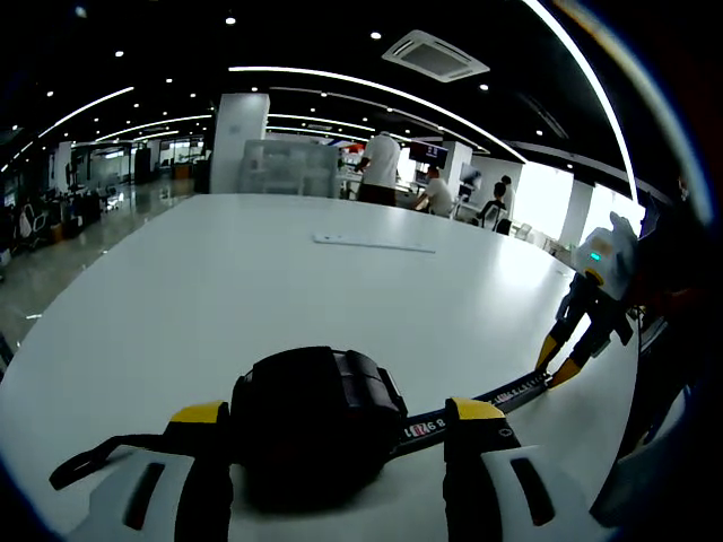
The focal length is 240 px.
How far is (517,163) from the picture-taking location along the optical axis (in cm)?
453.3

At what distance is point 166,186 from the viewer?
3714 millimetres

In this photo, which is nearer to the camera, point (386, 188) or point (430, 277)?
point (430, 277)

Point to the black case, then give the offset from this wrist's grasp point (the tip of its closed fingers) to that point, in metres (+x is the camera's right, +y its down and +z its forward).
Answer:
[316, 425], offset (-0.014, -0.015, -0.049)

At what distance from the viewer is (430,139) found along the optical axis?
18.128 ft

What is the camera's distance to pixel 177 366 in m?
0.157

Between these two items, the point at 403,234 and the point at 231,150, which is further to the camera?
the point at 231,150

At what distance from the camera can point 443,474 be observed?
0.390 ft

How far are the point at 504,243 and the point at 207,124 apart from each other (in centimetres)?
648.8

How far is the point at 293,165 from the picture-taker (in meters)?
1.008

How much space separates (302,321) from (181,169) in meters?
6.297

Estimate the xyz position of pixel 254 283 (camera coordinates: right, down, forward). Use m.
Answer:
(-0.121, -0.004, 0.292)

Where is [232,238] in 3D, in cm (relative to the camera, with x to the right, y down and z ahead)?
(-22.3, -9.2, 41.4)

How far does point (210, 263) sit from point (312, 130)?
20.877 feet

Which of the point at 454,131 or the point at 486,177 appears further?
the point at 486,177

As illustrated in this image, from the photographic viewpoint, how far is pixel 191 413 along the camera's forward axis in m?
0.069

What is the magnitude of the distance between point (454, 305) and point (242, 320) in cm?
29.0

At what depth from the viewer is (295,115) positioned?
4865mm
